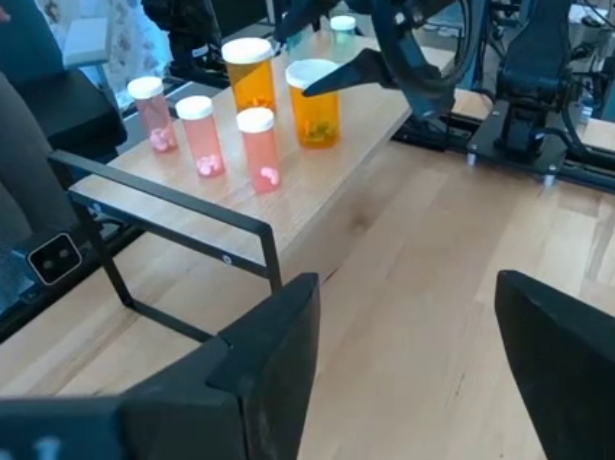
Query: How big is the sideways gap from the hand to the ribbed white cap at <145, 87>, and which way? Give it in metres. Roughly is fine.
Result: left: 0.19
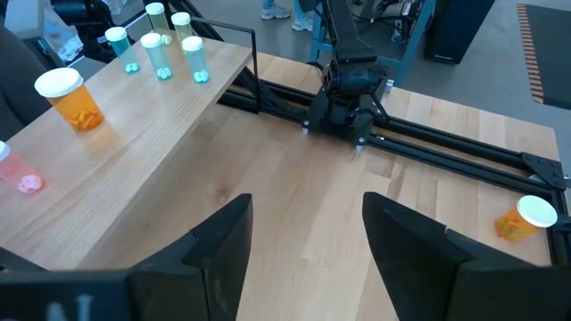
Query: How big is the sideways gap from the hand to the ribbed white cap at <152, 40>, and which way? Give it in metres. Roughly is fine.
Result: left: 0.19
